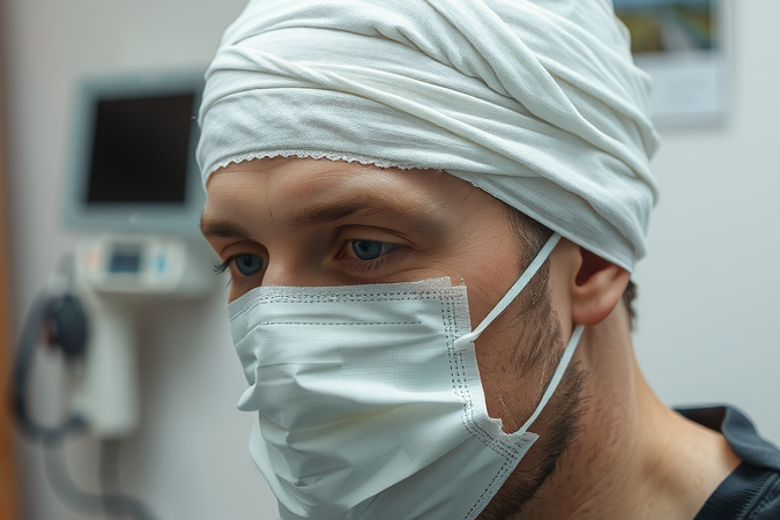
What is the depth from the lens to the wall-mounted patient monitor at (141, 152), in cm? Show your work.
Edge pixels: (133, 75), (133, 231)
Physical size across the line of sight ≈ 32.0 cm
Apparent size = 231 − 75 = 156 px
Focal length ≈ 1160 px
Distance from the camera = focal length × physical size ÷ apparent size = 1160 × 32.0 ÷ 156 = 237.9 cm
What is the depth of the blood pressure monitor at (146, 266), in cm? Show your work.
Edge pixels: (74, 261), (214, 268)
Physical size across the line of sight ≈ 28.4 cm
Apparent size = √((214 − 74)² + (268 − 261)²) = 140 px
Distance from the camera = focal length × physical size ÷ apparent size = 1160 × 28.4 ÷ 140 = 235.3 cm
